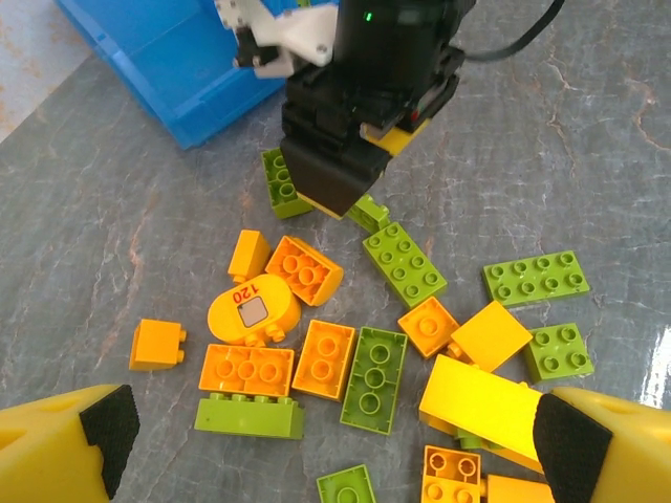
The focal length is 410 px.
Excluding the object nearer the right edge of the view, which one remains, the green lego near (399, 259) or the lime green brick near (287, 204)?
The lime green brick
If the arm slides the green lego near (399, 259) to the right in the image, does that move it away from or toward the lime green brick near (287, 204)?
Away from
